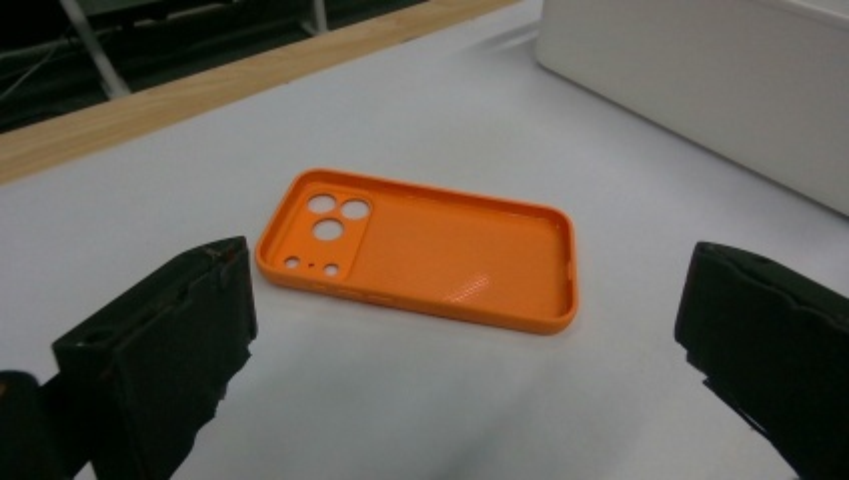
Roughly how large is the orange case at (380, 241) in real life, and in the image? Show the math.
Physical span ≈ 15.5 cm
Opposite edges: (269, 222), (575, 276)
Span in pixels = sqrt((575 - 269)^2 + (276 - 222)^2) = 311 px
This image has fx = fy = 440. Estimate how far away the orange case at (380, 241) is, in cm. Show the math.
Depth = focal length * physical span / span in pixels = 440 * 15.5 / 311 = 21.9 cm
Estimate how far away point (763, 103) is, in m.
0.25
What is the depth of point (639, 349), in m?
0.19
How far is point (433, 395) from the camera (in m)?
0.18
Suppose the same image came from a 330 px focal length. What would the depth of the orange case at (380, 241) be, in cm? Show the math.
Depth = focal length * physical span / span in pixels = 330 * 15.5 / 311 = 16.4 cm
